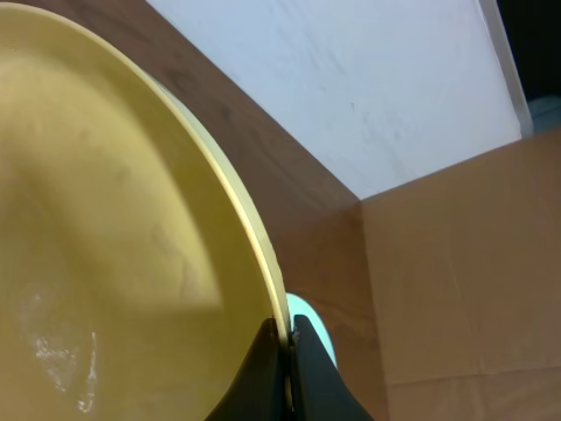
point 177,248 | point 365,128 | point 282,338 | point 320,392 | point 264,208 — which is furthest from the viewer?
point 365,128

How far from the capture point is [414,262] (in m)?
0.80

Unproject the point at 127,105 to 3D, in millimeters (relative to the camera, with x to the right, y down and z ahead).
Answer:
(-41, -28, 102)

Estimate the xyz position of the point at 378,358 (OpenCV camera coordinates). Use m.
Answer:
(0.189, 0.288, 0.738)

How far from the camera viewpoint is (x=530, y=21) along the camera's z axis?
1.956ft

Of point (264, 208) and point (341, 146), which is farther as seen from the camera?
point (341, 146)

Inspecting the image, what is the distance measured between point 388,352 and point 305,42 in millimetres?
592

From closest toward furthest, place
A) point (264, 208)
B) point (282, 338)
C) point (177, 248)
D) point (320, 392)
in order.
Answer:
point (320, 392) → point (282, 338) → point (177, 248) → point (264, 208)

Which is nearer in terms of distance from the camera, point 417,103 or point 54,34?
point 54,34

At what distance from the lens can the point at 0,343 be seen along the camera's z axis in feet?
0.46

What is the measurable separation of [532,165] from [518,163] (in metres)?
0.03

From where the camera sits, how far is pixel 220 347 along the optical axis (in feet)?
0.37

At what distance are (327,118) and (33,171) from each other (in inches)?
25.08

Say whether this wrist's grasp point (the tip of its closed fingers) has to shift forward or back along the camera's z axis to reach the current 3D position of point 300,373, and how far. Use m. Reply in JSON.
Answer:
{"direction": "back", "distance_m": 0.027}

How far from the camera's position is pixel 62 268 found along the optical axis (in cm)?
13.2

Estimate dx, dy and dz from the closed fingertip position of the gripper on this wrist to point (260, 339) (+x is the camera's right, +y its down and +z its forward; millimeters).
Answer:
(-3, -7, -14)

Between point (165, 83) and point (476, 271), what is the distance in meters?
0.63

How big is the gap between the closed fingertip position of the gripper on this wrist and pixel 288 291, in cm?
47.4

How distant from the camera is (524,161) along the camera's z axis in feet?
2.44

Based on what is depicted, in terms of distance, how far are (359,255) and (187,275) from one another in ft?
2.47

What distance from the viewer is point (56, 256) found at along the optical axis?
13.2 centimetres

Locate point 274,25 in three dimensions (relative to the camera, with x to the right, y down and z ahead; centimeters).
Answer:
(-1.0, -27.3, 55.5)

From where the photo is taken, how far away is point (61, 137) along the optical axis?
116 millimetres

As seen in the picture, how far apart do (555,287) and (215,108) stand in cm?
62.2

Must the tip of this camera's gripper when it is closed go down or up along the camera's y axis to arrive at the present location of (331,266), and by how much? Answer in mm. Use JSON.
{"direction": "down", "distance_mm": 68}

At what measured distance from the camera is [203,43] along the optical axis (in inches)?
22.62

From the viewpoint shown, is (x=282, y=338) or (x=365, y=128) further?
(x=365, y=128)
